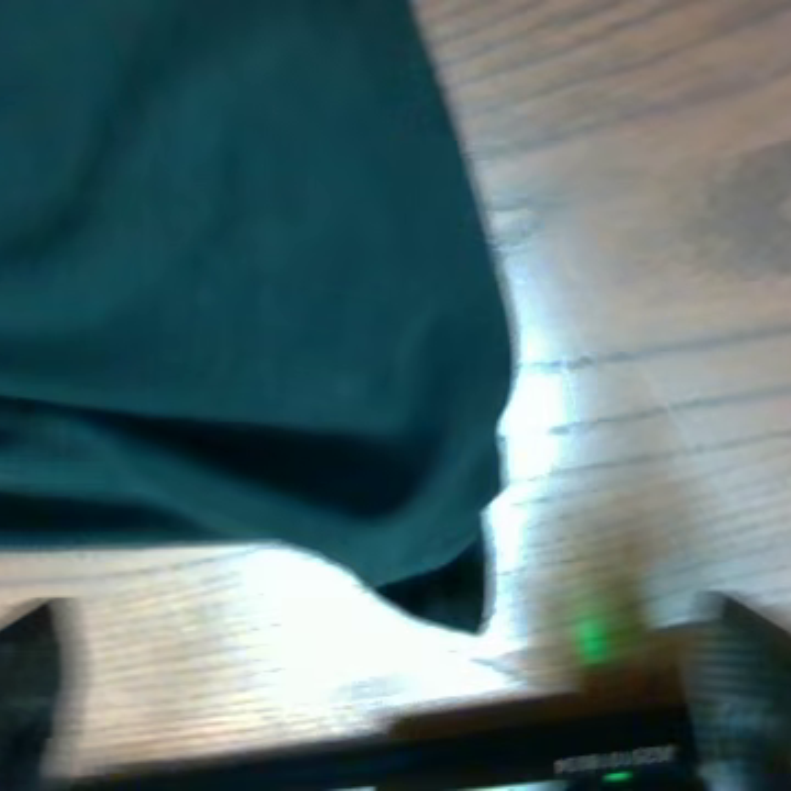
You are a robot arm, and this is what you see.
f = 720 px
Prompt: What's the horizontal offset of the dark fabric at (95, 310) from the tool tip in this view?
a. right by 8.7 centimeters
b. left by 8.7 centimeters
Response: b

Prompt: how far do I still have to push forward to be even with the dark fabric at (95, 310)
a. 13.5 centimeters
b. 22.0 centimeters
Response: a

